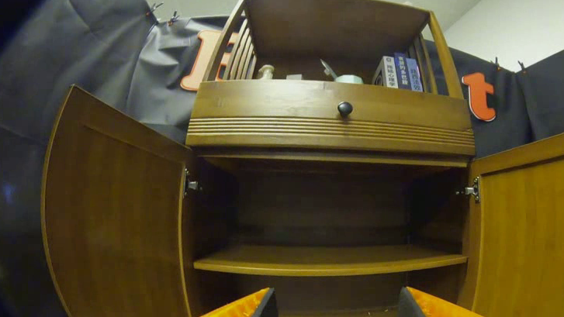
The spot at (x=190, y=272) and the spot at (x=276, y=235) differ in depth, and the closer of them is the spot at (x=190, y=272).
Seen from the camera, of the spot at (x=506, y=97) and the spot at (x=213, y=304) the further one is the spot at (x=506, y=97).
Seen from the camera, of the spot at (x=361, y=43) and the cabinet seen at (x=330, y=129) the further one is the spot at (x=361, y=43).
